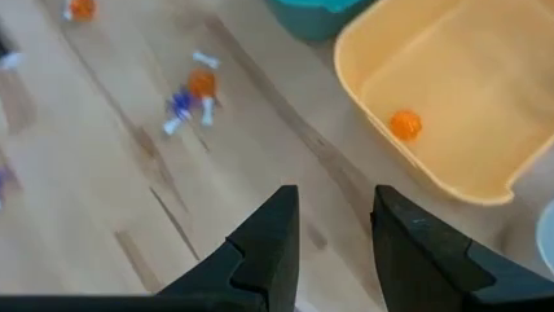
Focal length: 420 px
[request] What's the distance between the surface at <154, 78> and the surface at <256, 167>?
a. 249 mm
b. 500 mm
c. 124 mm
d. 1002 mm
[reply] c
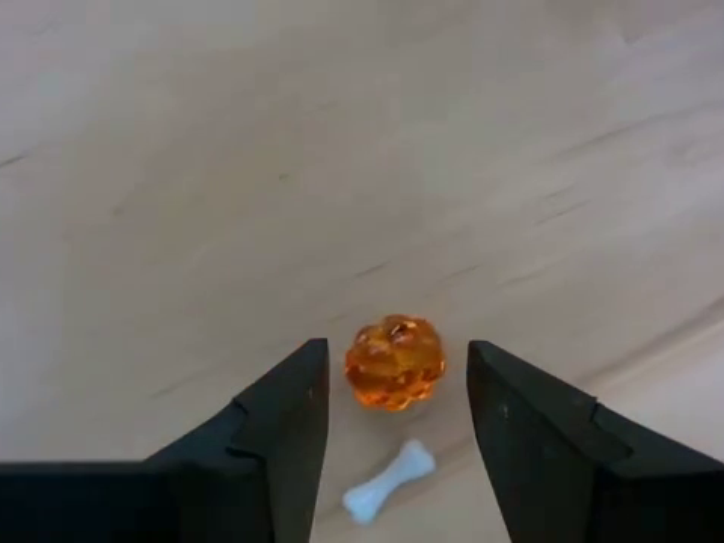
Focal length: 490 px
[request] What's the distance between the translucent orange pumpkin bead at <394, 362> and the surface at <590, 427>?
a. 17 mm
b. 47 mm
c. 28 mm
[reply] b
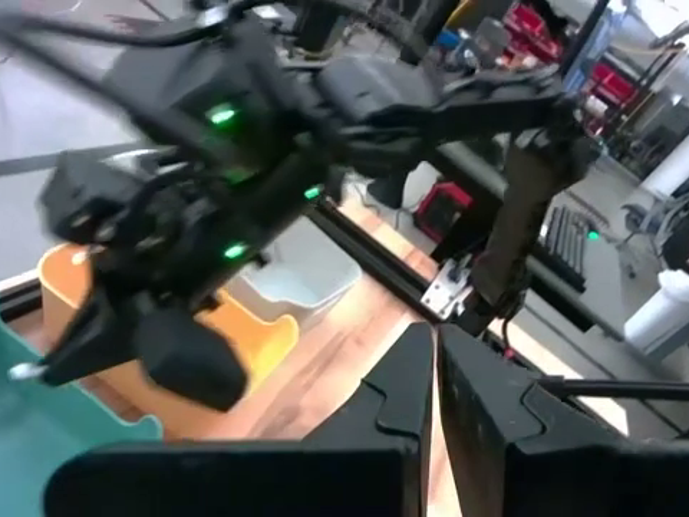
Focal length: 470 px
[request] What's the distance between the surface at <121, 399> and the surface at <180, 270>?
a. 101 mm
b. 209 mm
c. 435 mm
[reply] b
